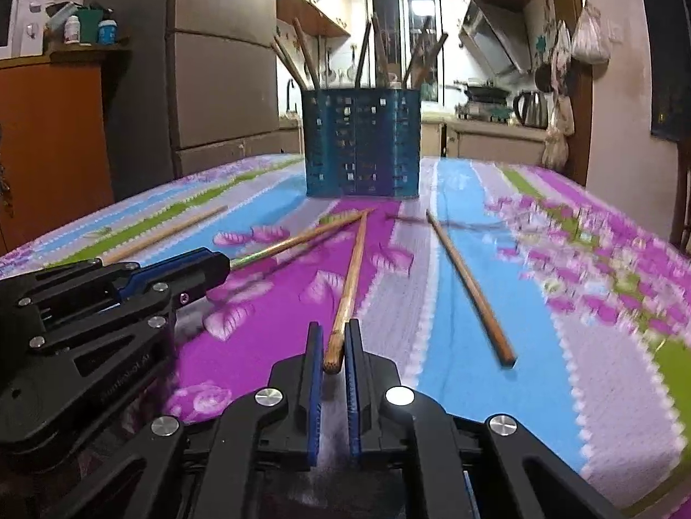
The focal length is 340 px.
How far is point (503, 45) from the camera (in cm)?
171.1
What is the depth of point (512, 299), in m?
0.19
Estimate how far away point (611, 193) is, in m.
1.09
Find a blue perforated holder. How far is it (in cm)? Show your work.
Position in the image: (361, 135)
Edges: (304, 142), (419, 143)
Apparent size = √((419 − 304)² + (143 − 142)²) = 115 px
Actual size ≈ 14.5 cm
Distance from the camera = focal length × actual size ÷ apparent size = 340 × 14.5 ÷ 115 = 42.9 cm
